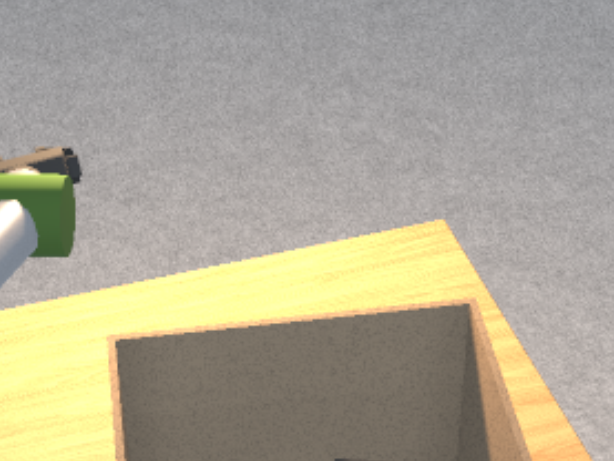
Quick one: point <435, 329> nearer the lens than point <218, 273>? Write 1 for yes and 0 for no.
1
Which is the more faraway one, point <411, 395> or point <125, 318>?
Point <125, 318> lies farther out.
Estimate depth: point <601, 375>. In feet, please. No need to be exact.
Looks like 8 ft.
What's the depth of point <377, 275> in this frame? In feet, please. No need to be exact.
Around 5 ft.
